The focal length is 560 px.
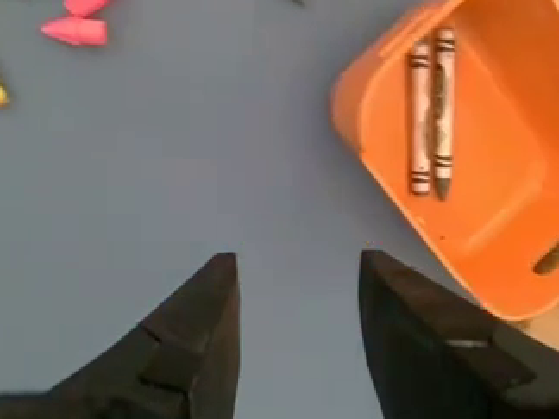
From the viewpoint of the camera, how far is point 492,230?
33.1 cm

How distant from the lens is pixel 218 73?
26.3cm

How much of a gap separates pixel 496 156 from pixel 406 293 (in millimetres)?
258

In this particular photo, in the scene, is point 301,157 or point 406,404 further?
point 301,157

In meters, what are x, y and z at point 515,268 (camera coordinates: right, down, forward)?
(0.126, 0.031, 0.312)

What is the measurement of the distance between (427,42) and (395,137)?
0.163 ft

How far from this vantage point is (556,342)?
336 millimetres

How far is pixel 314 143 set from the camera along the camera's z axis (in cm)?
28.8

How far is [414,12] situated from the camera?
26.8 cm

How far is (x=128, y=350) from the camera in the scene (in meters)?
0.068

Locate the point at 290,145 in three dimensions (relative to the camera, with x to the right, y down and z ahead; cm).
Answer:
(0.5, -3.2, 28.4)

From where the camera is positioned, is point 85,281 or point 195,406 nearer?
point 195,406

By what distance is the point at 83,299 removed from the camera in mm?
272

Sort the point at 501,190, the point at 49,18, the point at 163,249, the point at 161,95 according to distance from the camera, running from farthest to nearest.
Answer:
1. the point at 501,190
2. the point at 163,249
3. the point at 161,95
4. the point at 49,18

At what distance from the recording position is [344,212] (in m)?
0.304

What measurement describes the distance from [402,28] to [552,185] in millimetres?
140

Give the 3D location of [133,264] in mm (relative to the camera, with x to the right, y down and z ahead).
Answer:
(-72, 27, 275)

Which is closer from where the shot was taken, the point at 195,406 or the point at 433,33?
the point at 195,406

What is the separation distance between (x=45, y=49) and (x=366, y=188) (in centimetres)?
17.2

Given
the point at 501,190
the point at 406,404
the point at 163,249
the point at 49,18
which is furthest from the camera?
the point at 501,190

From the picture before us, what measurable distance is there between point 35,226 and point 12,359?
69 mm

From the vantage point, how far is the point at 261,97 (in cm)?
27.2
